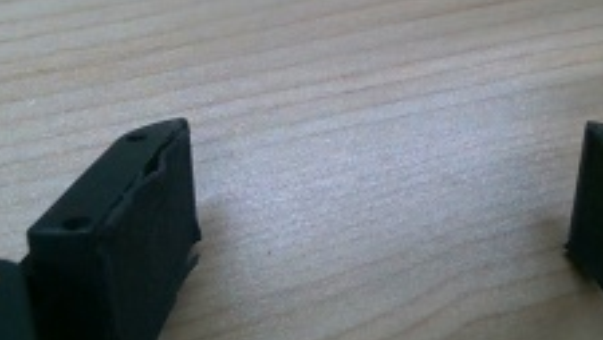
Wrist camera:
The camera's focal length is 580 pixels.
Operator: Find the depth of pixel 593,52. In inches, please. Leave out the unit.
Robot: 4.8
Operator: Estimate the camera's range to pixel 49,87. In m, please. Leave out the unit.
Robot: 0.124
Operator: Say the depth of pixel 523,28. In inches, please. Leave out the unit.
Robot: 5.0
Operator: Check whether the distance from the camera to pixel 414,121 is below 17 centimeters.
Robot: yes
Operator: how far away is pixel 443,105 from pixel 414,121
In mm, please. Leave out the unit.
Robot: 7
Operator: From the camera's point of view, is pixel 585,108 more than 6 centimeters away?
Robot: yes
